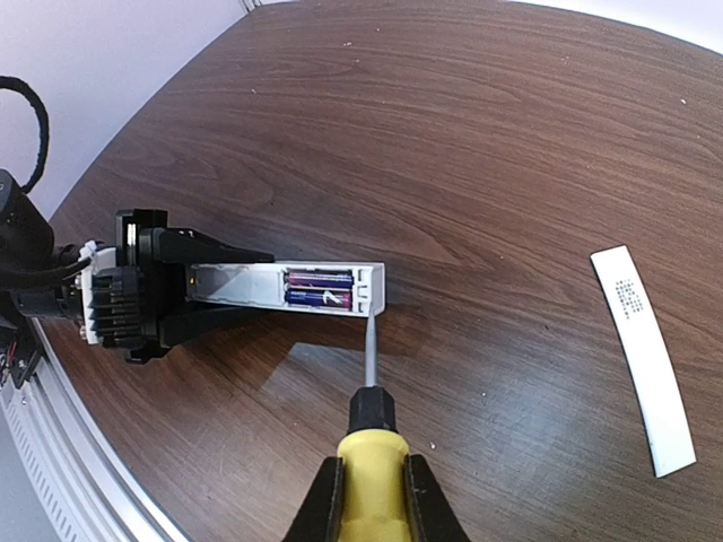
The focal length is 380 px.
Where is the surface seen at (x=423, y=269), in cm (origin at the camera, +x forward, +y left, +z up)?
(26.4, -3.9, 0.0)

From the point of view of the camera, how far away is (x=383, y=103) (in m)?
0.367

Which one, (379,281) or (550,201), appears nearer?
(379,281)

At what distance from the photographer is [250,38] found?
0.570 meters

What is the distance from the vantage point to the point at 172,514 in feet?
0.715

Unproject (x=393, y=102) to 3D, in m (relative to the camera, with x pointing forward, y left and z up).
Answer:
(0.363, -0.027, 0.169)

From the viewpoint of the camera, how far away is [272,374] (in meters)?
0.255

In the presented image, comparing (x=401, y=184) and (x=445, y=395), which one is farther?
(x=401, y=184)

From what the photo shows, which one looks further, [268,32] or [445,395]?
[268,32]

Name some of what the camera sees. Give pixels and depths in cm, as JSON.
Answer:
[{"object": "screwdriver", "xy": [369, 445], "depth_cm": 8.7}, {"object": "bench", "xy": [508, 136], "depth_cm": 30.4}]

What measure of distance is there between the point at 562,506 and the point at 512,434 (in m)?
0.054

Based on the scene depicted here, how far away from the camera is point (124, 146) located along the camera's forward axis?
0.503m

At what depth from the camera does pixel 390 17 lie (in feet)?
1.558

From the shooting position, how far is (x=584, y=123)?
29.1cm

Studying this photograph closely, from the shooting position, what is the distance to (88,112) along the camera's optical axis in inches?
19.73

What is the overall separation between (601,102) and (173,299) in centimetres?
41.2

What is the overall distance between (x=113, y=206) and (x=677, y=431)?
0.607 m

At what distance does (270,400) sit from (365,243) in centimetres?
13.3
